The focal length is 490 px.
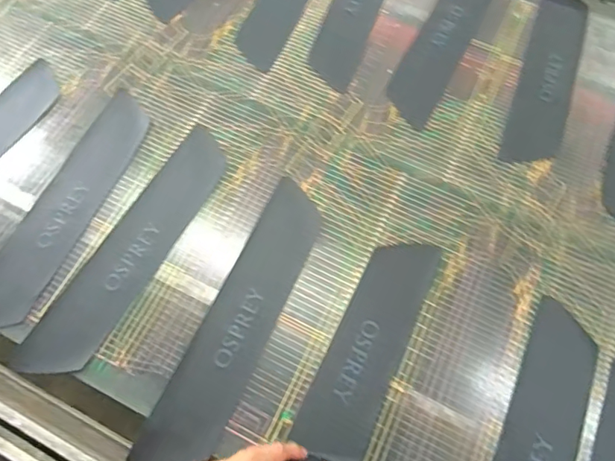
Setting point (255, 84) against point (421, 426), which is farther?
point (255, 84)

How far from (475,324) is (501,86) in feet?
1.558

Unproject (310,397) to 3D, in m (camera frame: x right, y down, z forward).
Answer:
(0.004, 0.241, 0.730)

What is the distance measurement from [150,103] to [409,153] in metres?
0.495

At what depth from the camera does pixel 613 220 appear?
84.2 centimetres

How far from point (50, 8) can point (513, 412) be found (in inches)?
45.02

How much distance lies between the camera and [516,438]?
28.30 inches

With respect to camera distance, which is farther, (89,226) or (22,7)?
(22,7)

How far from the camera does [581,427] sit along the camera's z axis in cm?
72.5

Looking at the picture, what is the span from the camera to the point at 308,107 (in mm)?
920

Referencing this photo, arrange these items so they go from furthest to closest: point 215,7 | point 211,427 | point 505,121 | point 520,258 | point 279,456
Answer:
point 215,7 → point 505,121 → point 520,258 → point 211,427 → point 279,456

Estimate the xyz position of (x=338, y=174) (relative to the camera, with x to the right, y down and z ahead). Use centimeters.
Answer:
(5.4, -10.1, 86.5)

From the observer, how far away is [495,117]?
0.913 meters

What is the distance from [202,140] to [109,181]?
17.5 cm

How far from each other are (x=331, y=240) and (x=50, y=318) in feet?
1.492

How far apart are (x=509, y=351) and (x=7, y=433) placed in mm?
730

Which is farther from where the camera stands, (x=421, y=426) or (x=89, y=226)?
(x=89, y=226)

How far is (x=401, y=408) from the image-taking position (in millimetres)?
723

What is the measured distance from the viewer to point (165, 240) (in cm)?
81.9

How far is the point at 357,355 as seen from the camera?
751mm

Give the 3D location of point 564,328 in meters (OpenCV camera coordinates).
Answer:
(0.398, 0.149, 0.771)

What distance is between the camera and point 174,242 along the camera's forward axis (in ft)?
2.689

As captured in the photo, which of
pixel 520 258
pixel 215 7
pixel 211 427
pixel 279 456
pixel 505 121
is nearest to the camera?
pixel 279 456
